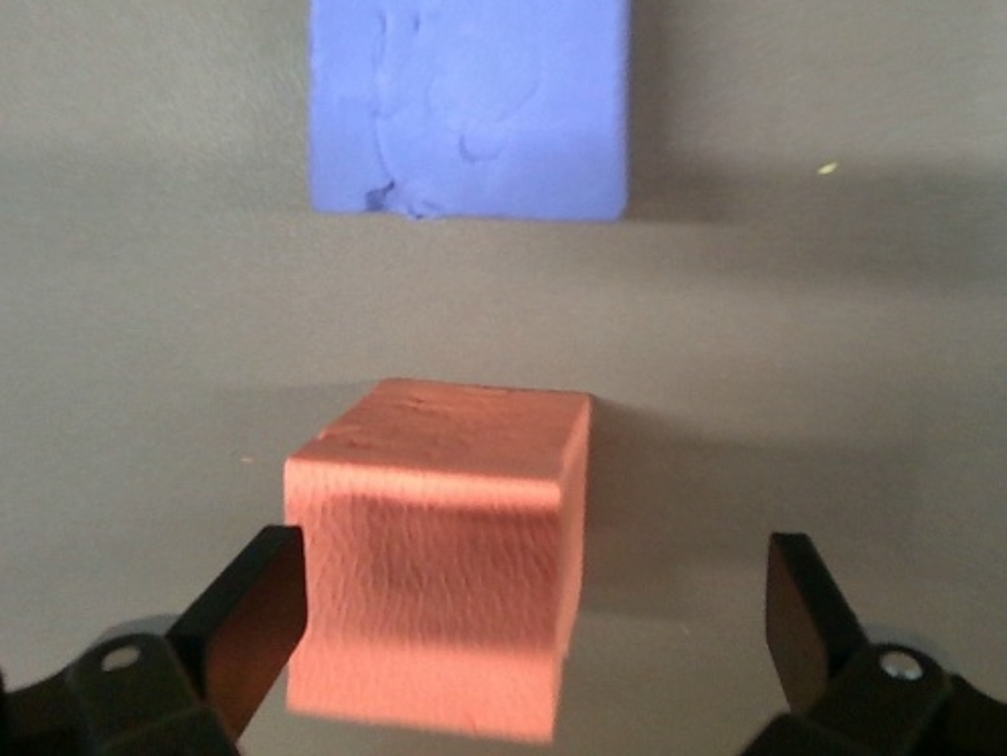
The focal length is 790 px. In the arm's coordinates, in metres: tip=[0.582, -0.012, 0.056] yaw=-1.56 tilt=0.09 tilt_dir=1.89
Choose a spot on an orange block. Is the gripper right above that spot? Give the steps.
Orange block: at (439, 502)
Spot straight below the gripper: (537, 575)
Gap right in the image ≈ -0.020 m
Gap up in the image ≈ 0.017 m
Image right, in the arm's axes = (cos(yaw), sin(yaw)) = (cos(-1.56), sin(-1.56)) = (0.011, -1.000)
Image up, in the arm's axes = (-sin(yaw), cos(yaw)) = (1.000, 0.011)
Move = gap right × image right + gap up × image up = -0.020 × (0.011, -1.000) + 0.017 × (1.000, 0.011) = (0.017, 0.020) m
Goal = tip + move = (0.582, -0.012) + (0.017, 0.020) = (0.599, 0.008) m
Distance to move = √(0.017² + 0.020²) = 0.026 m
Lined up (within 0.02 m)? 0.026 ≥ 0.02, so no
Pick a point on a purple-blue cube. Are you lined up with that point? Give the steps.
Purple-blue cube: at (470, 23)
Spot straight below the gripper: (537, 575)
Gap right in the image ≈ -0.010 m
Gap up in the image ≈ 0.112 m
Image right, in the arm's axes = (cos(yaw), sin(yaw)) = (cos(-1.56), sin(-1.56)) = (0.011, -1.000)
Image up, in the arm's axes = (-sin(yaw), cos(yaw)) = (1.000, 0.011)
Move = gap right × image right + gap up × image up = -0.010 × (0.011, -1.000) + 0.112 × (1.000, 0.011) = (0.112, 0.011) m
Goal = tip + move = (0.582, -0.012) + (0.112, 0.011) = (0.694, -0.001) m
Distance to move = √(0.112² + 0.011²) = 0.113 m
Lined up (within 0.02 m)? 0.113 ≥ 0.02, so no
